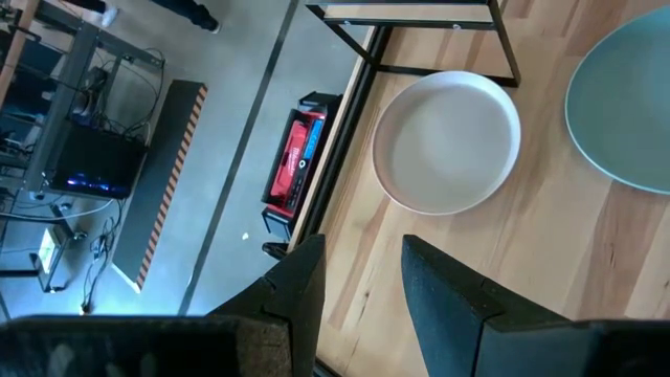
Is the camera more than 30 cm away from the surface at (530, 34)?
Yes
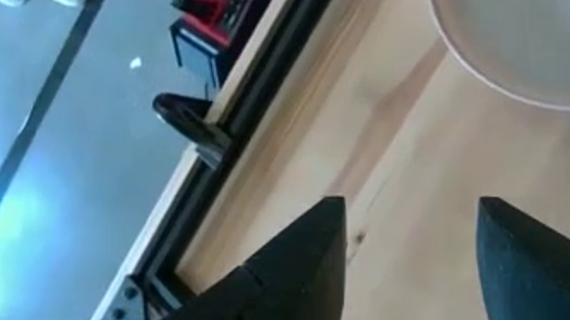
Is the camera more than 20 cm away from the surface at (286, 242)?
No
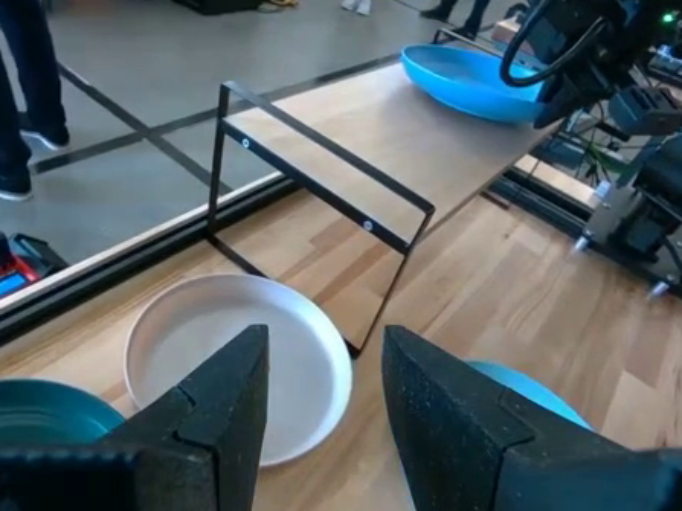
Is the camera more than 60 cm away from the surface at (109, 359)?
No
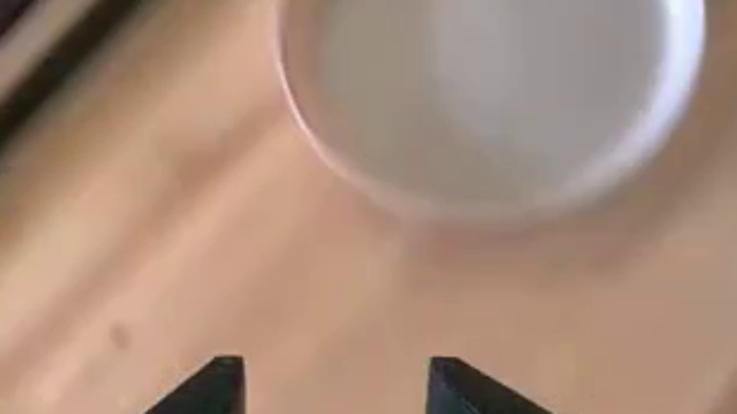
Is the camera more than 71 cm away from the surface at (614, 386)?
No
